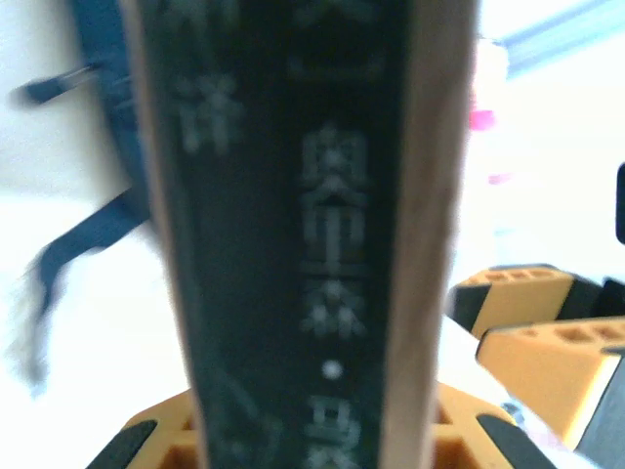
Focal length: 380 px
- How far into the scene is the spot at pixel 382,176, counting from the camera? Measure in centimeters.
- 4.9 cm
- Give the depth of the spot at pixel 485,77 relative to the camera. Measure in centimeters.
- 66.9 cm
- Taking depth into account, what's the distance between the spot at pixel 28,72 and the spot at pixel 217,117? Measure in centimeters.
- 25.9 cm
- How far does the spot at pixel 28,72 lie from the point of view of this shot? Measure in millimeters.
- 234 mm
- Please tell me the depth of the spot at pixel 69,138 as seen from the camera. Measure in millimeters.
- 245 mm
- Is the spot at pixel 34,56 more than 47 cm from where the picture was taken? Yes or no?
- No
